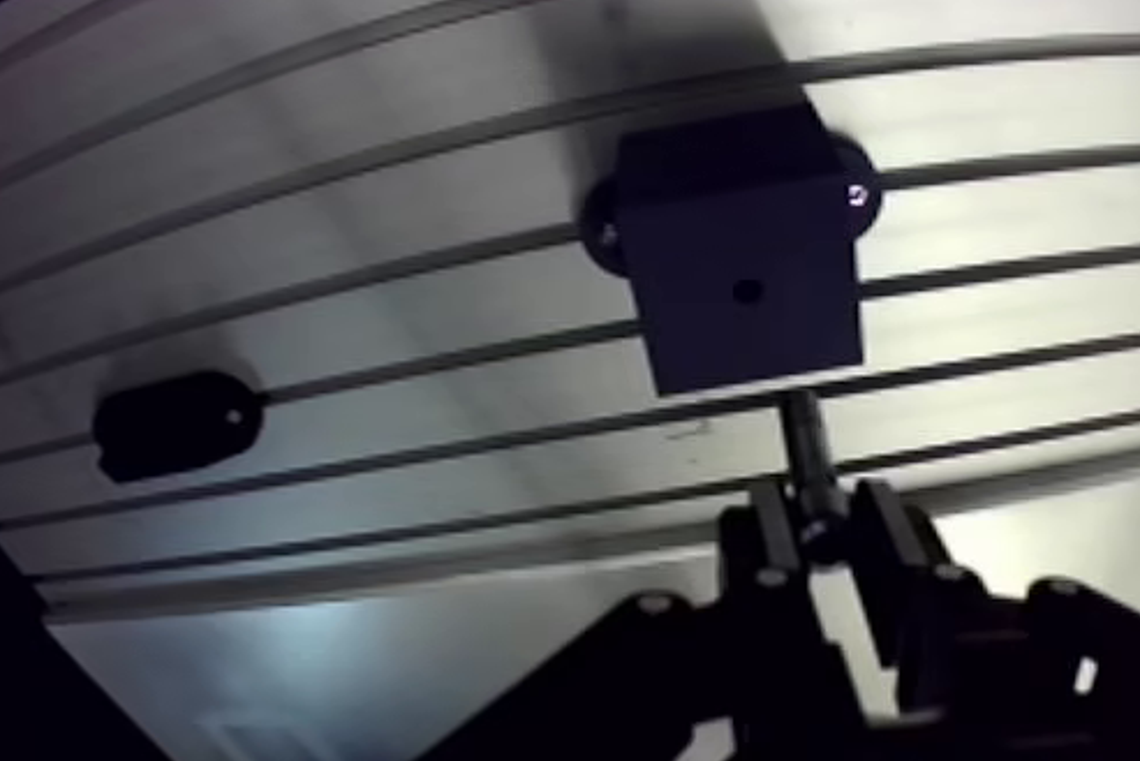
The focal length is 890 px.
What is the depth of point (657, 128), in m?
0.321
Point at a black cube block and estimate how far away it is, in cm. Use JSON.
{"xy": [741, 262], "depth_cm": 28.1}
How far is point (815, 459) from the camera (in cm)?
18.8
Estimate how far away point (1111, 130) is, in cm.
31.9
